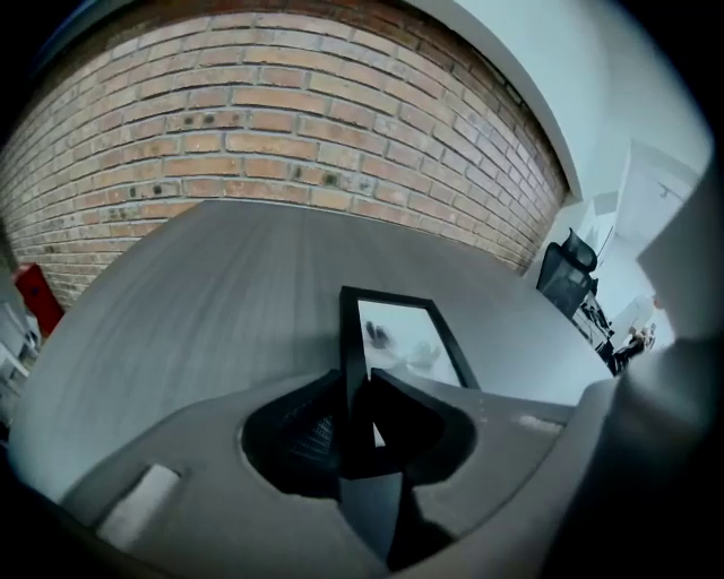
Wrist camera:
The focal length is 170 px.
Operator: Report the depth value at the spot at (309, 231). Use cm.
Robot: The depth is 31.6 cm.
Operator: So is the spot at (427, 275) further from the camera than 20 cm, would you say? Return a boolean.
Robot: true
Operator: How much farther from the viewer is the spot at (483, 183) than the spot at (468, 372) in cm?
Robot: Estimated 38.8 cm.
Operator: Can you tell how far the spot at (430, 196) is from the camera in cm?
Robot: Estimated at 52.0 cm.
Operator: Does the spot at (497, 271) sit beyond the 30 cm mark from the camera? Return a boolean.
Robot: true
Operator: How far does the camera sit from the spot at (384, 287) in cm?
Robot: The spot at (384, 287) sits about 22.7 cm away.
